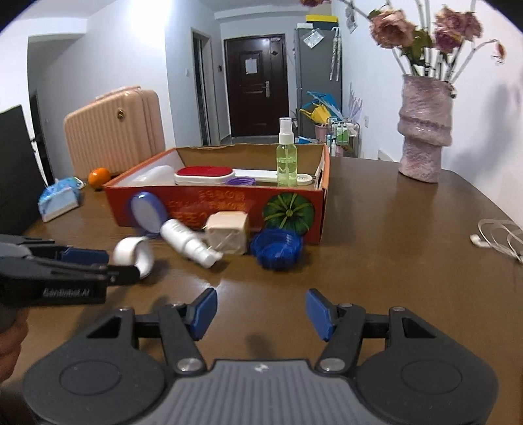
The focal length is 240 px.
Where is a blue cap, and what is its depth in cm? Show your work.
Location: (277, 248)
Endpoints: (251, 243), (300, 255)
Size in pixels = sqrt((300 - 251)**2 + (255 - 243)**2) = 50 px
Physical size ~ 5.3 cm
Distance from the camera = focal length * physical size / size in pixels = 240 * 5.3 / 50 = 25.4 cm
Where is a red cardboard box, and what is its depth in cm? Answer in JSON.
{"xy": [296, 208], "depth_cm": 25.9}
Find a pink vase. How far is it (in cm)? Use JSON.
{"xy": [425, 114], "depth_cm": 36.8}
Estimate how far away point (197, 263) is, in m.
0.27
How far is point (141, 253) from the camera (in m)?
0.24
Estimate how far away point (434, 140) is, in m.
0.39
